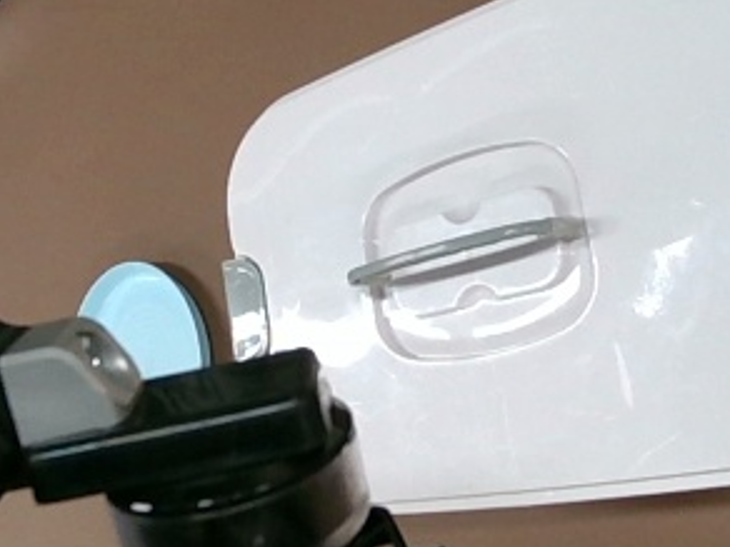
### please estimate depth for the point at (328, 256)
20.5 in

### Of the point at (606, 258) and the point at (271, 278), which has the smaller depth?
The point at (606, 258)

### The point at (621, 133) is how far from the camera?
16.5 in

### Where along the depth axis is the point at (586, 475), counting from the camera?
16.8 in

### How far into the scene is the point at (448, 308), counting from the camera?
18.7 in

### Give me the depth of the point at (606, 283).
16.7 in

